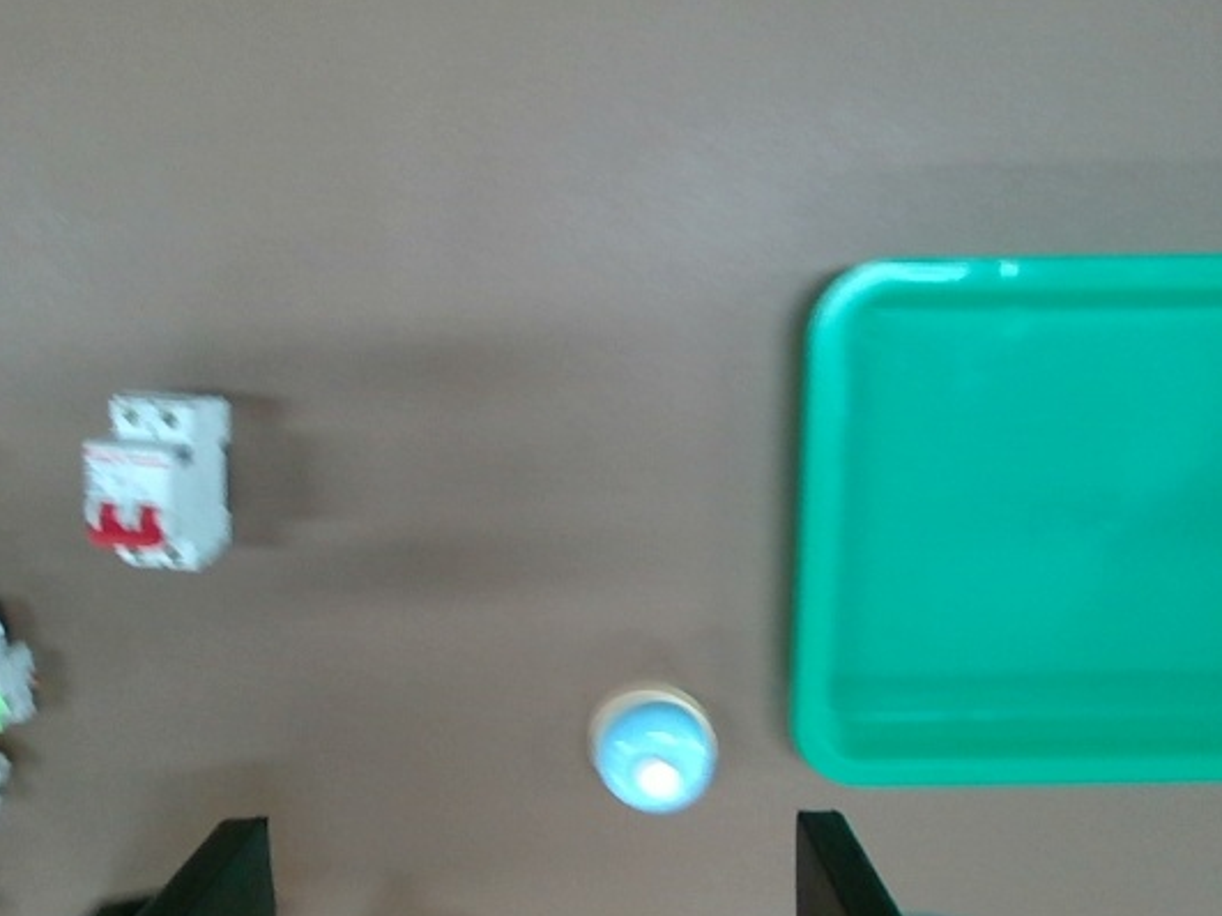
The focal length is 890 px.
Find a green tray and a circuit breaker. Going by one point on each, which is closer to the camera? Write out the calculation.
Green tray: pixel (1059, 553), depth ≈ 45.8 cm
Circuit breaker: pixel (159, 472), depth ≈ 38.4 cm
Depths: 38.4 < 45.8
Closer to the camera: circuit breaker
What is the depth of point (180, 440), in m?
0.40
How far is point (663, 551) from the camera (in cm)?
45.9
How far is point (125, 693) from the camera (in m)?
0.48
